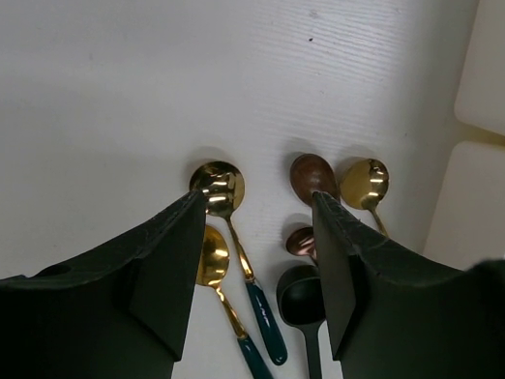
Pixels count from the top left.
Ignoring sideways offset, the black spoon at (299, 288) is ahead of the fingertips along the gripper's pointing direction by 2.2 centimetres.
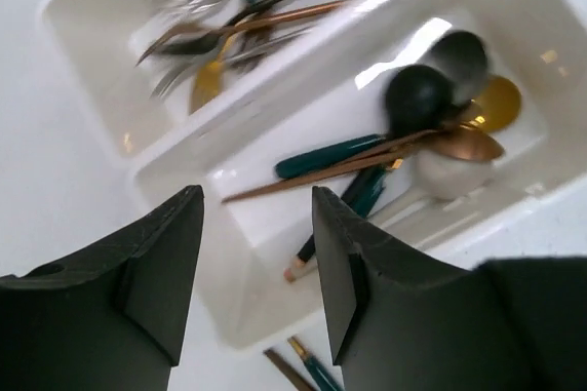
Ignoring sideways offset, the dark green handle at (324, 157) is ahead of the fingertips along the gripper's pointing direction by 10.3 centimetres.
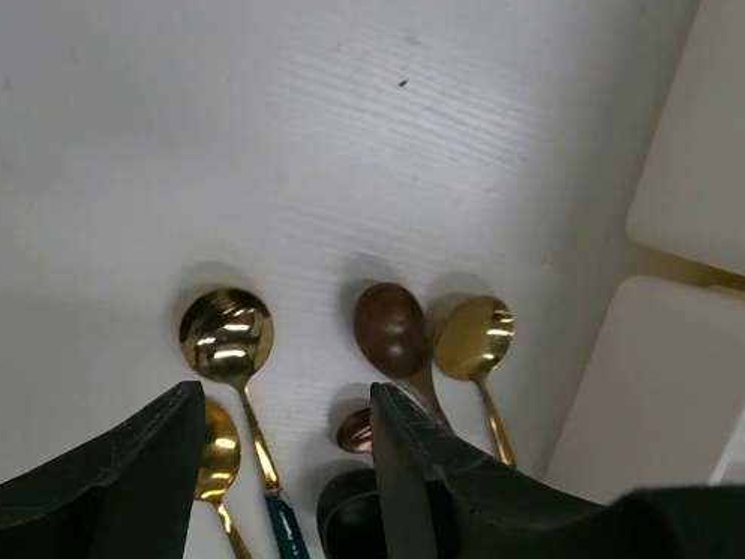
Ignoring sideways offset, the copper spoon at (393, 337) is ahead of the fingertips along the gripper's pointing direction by 7.2 centimetres.
